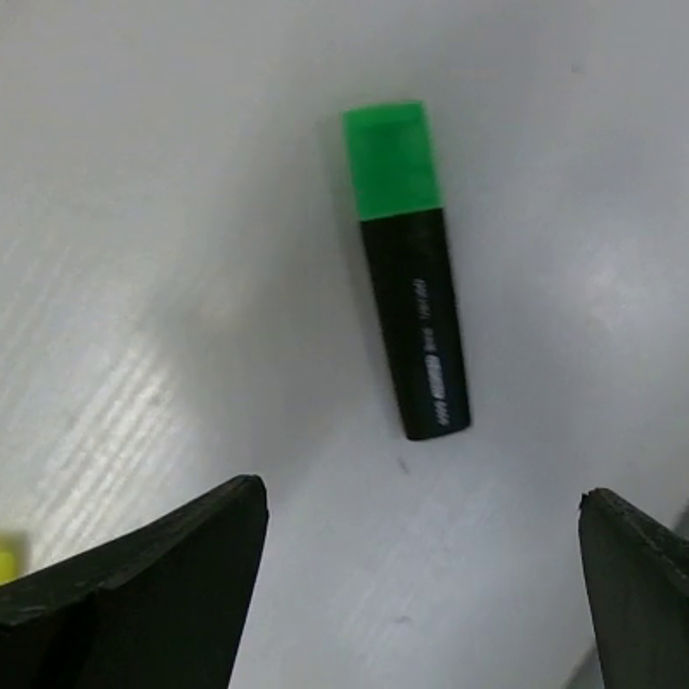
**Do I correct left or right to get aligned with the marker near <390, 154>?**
Left

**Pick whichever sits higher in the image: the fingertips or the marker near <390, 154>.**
The marker near <390, 154>

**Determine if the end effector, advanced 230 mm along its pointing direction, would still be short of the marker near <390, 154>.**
Nope

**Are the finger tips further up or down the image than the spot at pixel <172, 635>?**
Up

